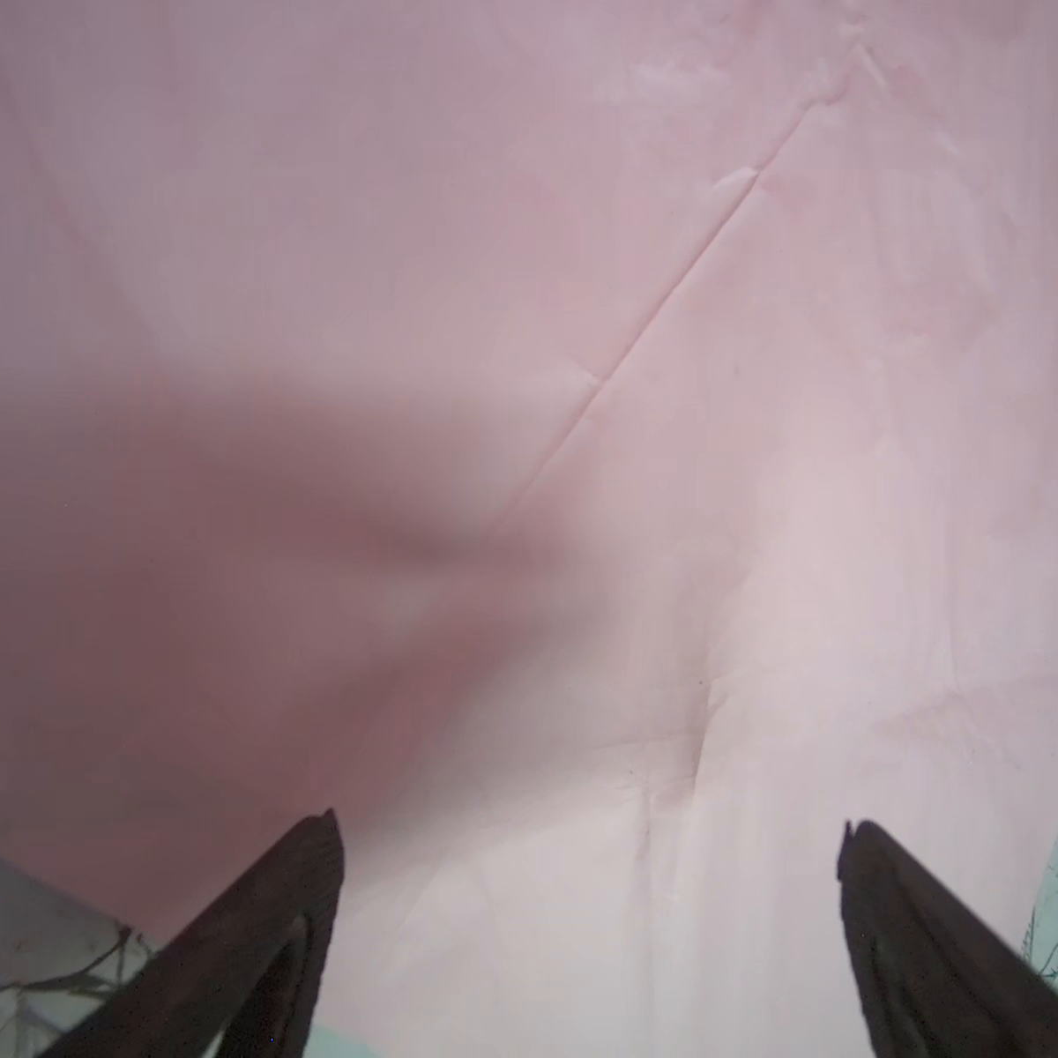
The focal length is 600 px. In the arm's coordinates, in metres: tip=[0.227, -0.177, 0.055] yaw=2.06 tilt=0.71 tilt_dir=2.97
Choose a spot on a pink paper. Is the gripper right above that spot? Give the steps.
Pink paper: pixel (500, 424)
Spot straight below the gripper: (482, 769)
Gap right in the picture ≈ 0.002 m
Gap up in the picture ≈ 0.075 m
Picture right, in the arm's axes = (cos(yaw), sin(yaw)) = (cos(2.06), sin(2.06)) = (-0.470, 0.883)
Picture up, in the arm's axes = (-sin(yaw), cos(yaw)) = (-0.883, -0.470)
Move = gap right × picture right + gap up × picture up = 0.002 × (-0.470, 0.883) + 0.075 × (-0.883, -0.470) = (-0.067, -0.033) m
Target = tip + move = (0.227, -0.177) + (-0.067, -0.033) = (0.160, -0.210) m
Length of the move = √((-0.067)² + (-0.033)²) = 0.075 m
Lined up (within 0.02 m)? 0.075 ≥ 0.02, so no
